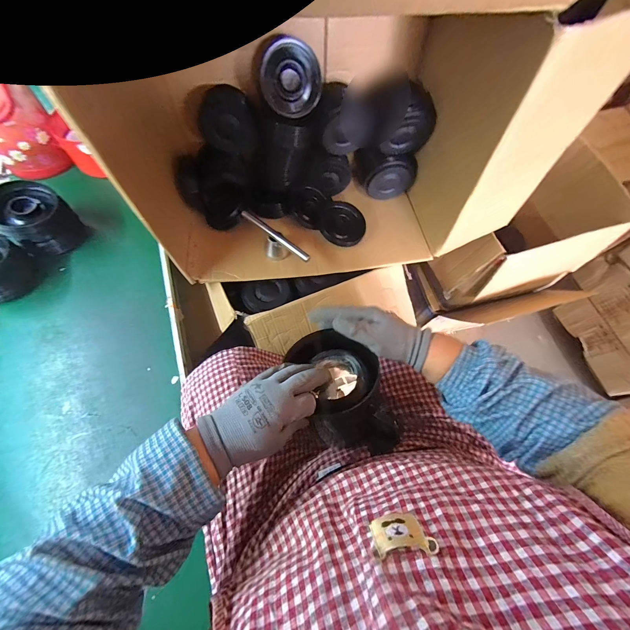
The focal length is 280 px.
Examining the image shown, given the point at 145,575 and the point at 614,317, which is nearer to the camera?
the point at 145,575

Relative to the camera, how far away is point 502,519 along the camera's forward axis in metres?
0.209

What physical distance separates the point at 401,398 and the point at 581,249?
39.84 inches

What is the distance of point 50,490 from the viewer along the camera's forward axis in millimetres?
457

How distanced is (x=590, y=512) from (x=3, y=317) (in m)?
0.943

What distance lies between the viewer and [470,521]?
21.2cm

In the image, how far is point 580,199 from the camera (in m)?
0.989

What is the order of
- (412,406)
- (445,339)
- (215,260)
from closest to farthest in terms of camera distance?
(445,339) → (412,406) → (215,260)

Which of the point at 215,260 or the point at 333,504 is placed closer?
the point at 333,504

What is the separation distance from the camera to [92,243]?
0.670 meters

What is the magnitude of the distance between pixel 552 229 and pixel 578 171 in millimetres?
205

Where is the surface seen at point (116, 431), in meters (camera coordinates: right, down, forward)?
(-0.355, 0.207, 0.506)

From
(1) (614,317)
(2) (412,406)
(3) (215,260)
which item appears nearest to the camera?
(2) (412,406)

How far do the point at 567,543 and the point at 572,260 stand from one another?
1185 mm

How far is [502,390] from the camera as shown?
0.312m

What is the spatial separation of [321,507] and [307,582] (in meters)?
0.066

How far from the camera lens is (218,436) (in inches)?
11.09

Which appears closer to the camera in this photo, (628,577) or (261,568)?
(628,577)

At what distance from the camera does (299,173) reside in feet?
2.390

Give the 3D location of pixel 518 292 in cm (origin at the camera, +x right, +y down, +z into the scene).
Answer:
(79.7, -8.7, 111.4)

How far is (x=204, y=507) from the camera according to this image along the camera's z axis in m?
0.251

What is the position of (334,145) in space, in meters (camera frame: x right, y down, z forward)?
(0.044, -0.392, 0.656)

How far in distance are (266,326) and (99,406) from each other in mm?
345
